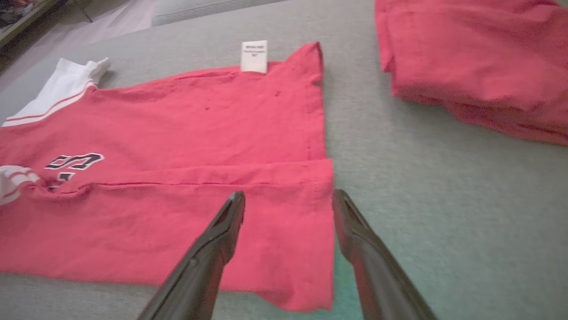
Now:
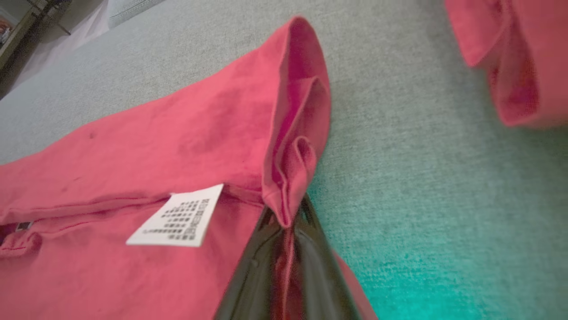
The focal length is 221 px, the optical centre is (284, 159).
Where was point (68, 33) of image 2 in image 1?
[90, 20]
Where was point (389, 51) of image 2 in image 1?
[355, 67]
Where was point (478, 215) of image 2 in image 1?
[381, 138]
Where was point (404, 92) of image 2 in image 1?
[358, 85]
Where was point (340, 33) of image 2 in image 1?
[332, 54]
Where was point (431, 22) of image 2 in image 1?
[379, 56]
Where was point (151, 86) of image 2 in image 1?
[209, 64]
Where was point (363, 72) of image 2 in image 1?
[340, 74]
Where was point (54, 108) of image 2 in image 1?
[120, 67]
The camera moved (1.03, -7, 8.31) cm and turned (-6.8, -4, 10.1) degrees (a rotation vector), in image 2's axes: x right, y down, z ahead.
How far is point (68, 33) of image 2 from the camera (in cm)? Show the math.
Match in image 1: (90, 20)
Lens distortion: too large to triangulate
Depth ~ 148.4 cm
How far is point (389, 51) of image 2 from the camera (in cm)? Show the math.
Match in image 1: (355, 67)
Lens distortion: small
With the camera's turn undone = (355, 67) rotated by (6.8, 4, -10.1) degrees = (356, 18)
Parallax in x = 356 - 389 = -33 px
Pixels from centre = 356 - 284 = 72 px
Depth = (focal length * move right - pixels from centre * move ahead) / parallax = (221 * 1.03 - 72 * 8.31) / (-33) = (227.63 - 598.32) / (-33) = -370.69 / (-33) = 11.2 cm
